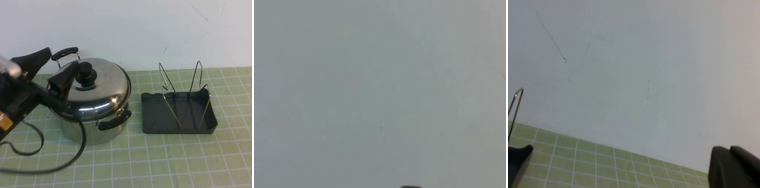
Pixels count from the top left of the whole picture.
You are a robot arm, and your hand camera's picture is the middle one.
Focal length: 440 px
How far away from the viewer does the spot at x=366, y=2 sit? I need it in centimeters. I'd estimate 39.4 cm.
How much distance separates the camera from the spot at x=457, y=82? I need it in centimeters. About 48.3 cm from the camera.
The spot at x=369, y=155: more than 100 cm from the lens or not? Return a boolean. False
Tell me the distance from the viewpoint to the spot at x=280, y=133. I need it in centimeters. Close to 37.4 cm.
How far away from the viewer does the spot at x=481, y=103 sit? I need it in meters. About 0.511 m from the camera.
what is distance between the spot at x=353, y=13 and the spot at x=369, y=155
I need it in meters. 0.140 m
